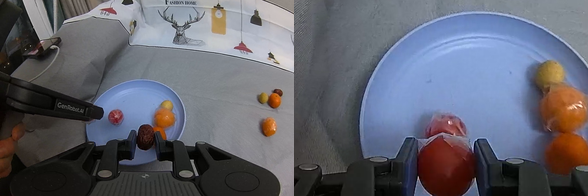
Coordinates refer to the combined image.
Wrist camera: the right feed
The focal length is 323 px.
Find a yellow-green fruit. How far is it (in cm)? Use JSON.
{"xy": [549, 73], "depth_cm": 26.1}
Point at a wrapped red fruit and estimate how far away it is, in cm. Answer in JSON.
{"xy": [444, 124], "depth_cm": 22.6}
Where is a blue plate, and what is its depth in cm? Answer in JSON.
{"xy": [458, 56], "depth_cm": 27.9}
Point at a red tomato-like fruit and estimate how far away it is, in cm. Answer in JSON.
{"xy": [444, 170], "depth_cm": 12.7}
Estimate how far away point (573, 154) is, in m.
0.222
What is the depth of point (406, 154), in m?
0.119
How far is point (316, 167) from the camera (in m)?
0.094
